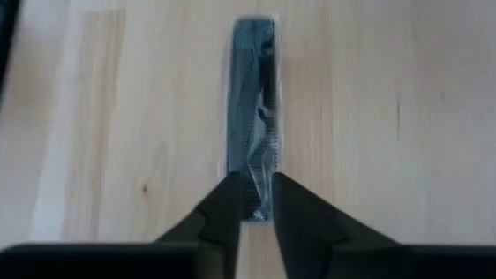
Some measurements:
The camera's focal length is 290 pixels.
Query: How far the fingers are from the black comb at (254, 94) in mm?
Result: 59 millimetres
